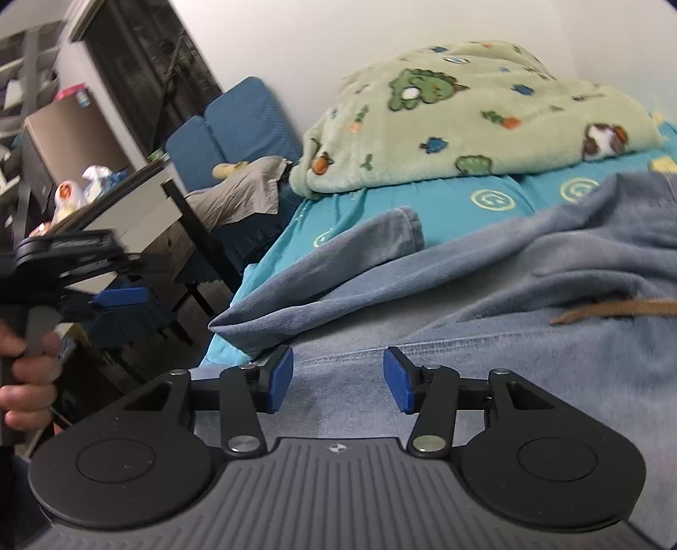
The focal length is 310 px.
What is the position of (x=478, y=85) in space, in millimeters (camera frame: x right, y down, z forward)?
(311, -430, 565)

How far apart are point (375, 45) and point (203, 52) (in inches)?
31.50

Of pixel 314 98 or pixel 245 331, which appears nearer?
pixel 245 331

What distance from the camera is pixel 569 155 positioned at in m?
0.398

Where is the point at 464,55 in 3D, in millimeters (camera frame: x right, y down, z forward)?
(353, -632, 685)

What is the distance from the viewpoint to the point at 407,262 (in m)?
0.326

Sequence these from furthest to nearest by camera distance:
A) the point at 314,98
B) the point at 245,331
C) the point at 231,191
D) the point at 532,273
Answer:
the point at 314,98
the point at 231,191
the point at 245,331
the point at 532,273

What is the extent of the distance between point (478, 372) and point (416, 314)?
8.9 cm

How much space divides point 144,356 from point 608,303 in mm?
1915

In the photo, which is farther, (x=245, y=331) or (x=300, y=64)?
(x=300, y=64)

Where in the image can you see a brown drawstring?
(613, 311)

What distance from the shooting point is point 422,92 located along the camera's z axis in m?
0.619

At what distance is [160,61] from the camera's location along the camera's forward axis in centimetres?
123.8

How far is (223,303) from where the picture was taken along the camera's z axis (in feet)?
5.059

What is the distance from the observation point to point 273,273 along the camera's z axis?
22.56 inches

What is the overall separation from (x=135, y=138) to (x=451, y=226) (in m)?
2.068

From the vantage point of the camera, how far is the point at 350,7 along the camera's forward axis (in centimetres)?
87.3

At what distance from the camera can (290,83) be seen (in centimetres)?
113.6

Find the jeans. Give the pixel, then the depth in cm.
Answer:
(486, 305), 24.9 cm
